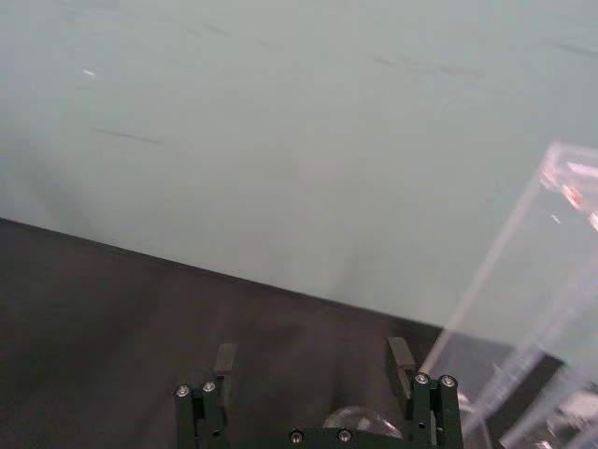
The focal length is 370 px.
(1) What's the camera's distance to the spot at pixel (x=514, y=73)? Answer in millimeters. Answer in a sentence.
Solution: Looking through the camera, the spot at pixel (x=514, y=73) is about 285 millimeters away.
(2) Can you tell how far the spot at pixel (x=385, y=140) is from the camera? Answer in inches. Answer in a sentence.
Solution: The camera sees the spot at pixel (x=385, y=140) at a depth of 14.0 inches.
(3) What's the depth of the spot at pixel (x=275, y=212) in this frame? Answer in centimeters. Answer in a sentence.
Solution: The camera is separated from the spot at pixel (x=275, y=212) by 46.3 centimeters.
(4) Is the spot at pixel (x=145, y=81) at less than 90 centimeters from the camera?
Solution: yes
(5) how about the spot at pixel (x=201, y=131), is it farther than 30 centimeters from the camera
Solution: yes
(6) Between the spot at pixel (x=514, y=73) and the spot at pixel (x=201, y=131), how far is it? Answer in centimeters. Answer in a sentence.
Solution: The real-world distance between the spot at pixel (x=201, y=131) and the spot at pixel (x=514, y=73) is approximately 30.1 centimeters.
